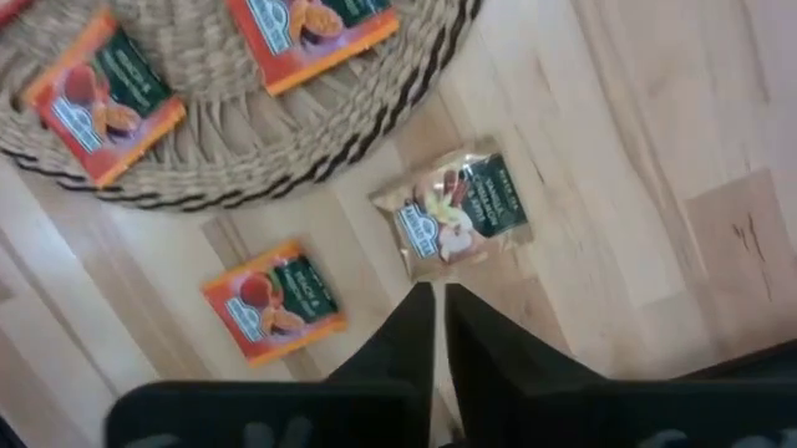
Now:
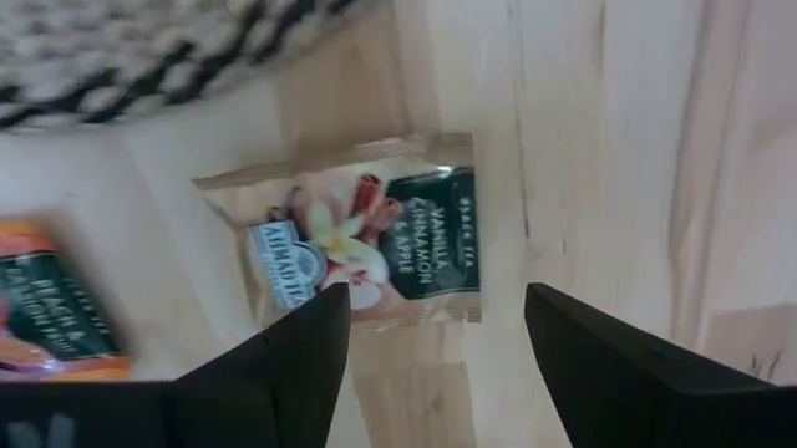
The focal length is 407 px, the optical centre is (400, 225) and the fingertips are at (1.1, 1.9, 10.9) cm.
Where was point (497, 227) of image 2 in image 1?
[524, 182]
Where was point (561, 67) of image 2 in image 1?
[527, 92]
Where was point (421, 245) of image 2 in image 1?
[485, 202]
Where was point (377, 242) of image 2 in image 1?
[462, 206]
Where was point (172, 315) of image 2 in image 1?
[359, 281]
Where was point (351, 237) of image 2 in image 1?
[448, 205]
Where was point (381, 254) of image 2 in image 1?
[466, 213]
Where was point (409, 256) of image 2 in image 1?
[481, 211]
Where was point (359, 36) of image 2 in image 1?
[427, 108]
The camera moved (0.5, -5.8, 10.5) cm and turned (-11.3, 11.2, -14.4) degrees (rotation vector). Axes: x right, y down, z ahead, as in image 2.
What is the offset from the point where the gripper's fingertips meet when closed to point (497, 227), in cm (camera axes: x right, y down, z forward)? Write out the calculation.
Match in image 1: (524, 182)
Lens distortion: small
Without the rotation = (524, 182) rotated by (11.3, -11.2, 14.4) degrees = (461, 125)
Shift in y = 125 - 227 = -102 px
Pixels from centre = 125 - 225 = -100 px
Depth = (focal length · move down - pixels from centre · move ahead) / shift = (407 · (-5.8) - (-100) · 10.5) / (-102) = (-2360.6 - (-1050)) / (-102) = -1310.6 / (-102) = 12.8 cm
Right of the camera = (x - centre x) · depth / focal length = (497 - 400) · 12.8 / 407 = 3.1 cm
Down from the camera = (y - centre y) · depth / focal length = (227 - 225) · 12.8 / 407 = 0.1 cm
Offset = (right, down, depth) - fingertips = (3.1, 0.1, 12.8) - (1.1, 1.9, 10.9) = (2.0, -1.8, 1.9) cm
Between the fingers? no
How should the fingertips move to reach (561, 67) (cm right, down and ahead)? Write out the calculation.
Match in image 1: (527, 92)
Lens distortion: small
Without the rotation = (527, 92) rotated by (11.3, -11.2, 14.4) degrees = (490, 34)
Shift in x = 490 - 561 = -71 px
Pixels from centre = 490 - 400 = 90 px
Depth = (focal length · move right - pixels from centre · move ahead) / shift = (407 · 0.5 - 90 · 10.5) / (-71) = (203.5 - 945) / (-71) = -741.5 / (-71) = 10.4 cm
Right of the camera = (x - centre x) · depth / focal length = (561 - 400) · 10.4 / 407 = 4.1 cm
Down from the camera = (y - centre y) · depth / focal length = (67 - 225) · 10.4 / 407 = -4.0 cm
Offset = (right, down, depth) - fingertips = (4.1, -4.0, 10.4) - (1.1, 1.9, 10.9) = (3.0, -5.9, -0.5) cm
Between the fingers? no
